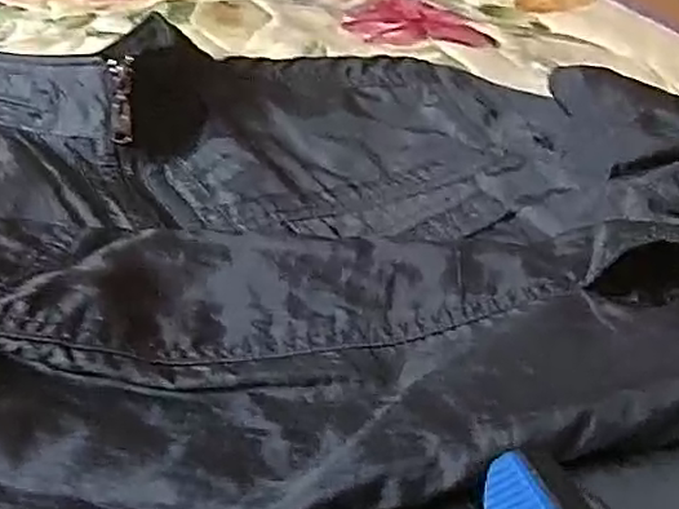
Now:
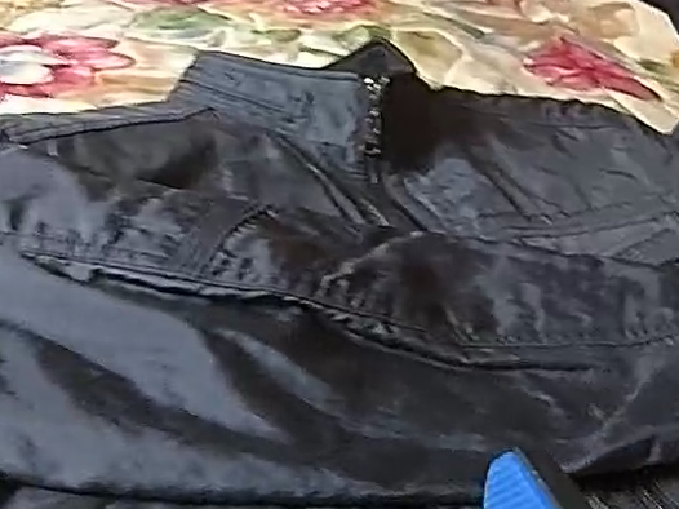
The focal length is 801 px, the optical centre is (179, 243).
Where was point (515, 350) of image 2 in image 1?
[239, 367]
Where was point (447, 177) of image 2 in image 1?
[210, 160]
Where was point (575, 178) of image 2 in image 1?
[370, 144]
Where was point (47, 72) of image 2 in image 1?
out of view
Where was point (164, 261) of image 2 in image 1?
out of view
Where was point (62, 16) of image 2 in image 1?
out of view
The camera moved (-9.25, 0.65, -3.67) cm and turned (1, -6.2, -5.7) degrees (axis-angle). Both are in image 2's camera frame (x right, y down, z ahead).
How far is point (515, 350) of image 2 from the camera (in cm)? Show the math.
Same point in image 1: (239, 367)
Lens distortion: too large to triangulate
Estimated depth ≈ 30.6 cm
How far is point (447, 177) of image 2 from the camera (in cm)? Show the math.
Same point in image 1: (210, 160)
Lens distortion: too large to triangulate
Estimated depth ≈ 45.2 cm
